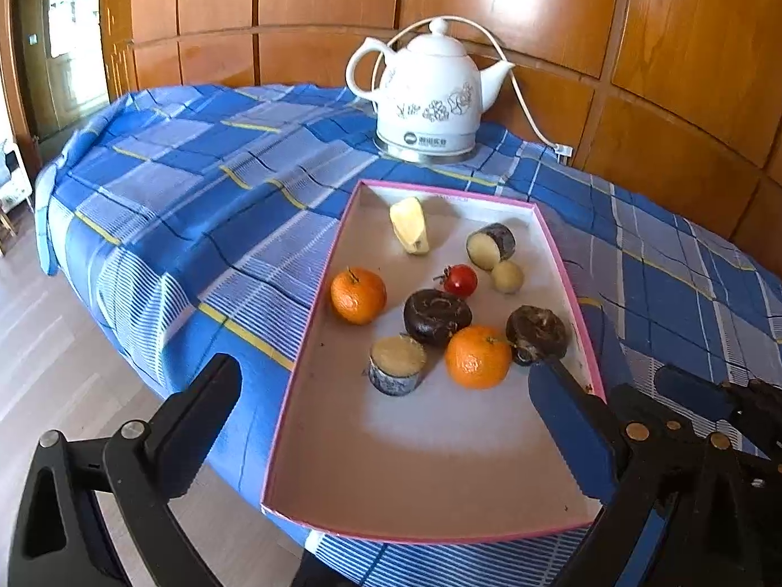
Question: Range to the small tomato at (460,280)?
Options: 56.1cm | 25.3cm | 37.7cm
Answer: 25.3cm

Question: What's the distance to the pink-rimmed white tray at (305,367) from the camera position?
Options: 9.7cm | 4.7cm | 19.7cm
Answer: 19.7cm

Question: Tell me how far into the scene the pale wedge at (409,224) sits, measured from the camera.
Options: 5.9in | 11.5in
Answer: 11.5in

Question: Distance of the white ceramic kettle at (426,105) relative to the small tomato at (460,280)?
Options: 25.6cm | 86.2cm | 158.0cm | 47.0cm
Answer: 25.6cm

